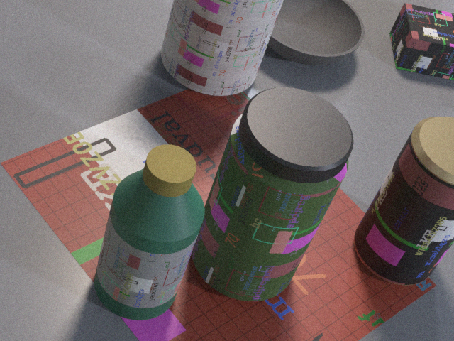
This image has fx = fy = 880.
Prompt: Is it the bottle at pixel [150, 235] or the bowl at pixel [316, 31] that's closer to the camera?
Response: The bottle.

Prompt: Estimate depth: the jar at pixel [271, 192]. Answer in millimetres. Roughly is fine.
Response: Roughly 533 millimetres.

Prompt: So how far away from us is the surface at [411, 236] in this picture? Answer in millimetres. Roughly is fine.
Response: Roughly 623 millimetres.

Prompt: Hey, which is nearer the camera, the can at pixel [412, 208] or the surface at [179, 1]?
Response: The can at pixel [412, 208].

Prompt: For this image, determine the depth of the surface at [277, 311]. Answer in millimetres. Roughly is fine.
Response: Roughly 623 millimetres.

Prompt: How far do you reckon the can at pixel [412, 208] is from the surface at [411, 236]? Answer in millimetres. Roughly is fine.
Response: Roughly 26 millimetres.

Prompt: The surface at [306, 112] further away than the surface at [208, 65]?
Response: No.

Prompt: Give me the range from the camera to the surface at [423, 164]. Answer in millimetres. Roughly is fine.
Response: Roughly 585 millimetres.

